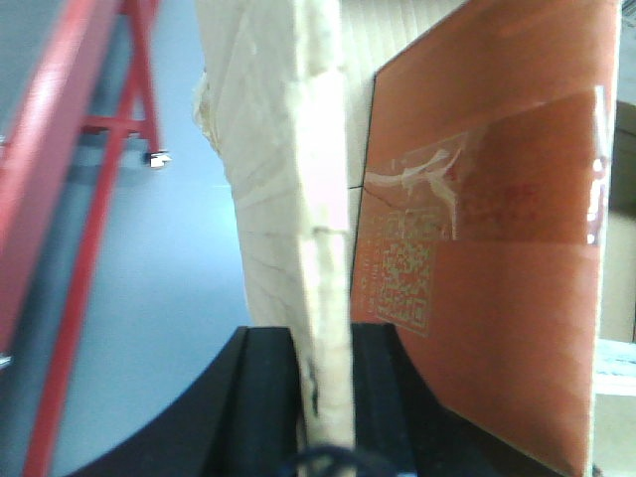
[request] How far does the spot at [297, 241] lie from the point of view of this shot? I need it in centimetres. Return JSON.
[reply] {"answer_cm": 9.0}
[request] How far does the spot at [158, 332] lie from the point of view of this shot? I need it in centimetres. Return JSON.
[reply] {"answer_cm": 104.5}
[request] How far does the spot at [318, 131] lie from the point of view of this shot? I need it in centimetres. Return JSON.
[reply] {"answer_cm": 8.7}
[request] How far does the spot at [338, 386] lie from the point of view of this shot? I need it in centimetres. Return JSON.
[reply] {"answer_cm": 8.0}
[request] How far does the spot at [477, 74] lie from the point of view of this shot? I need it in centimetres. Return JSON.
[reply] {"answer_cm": 21.1}
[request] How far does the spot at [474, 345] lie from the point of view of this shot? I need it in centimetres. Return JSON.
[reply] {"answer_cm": 19.3}
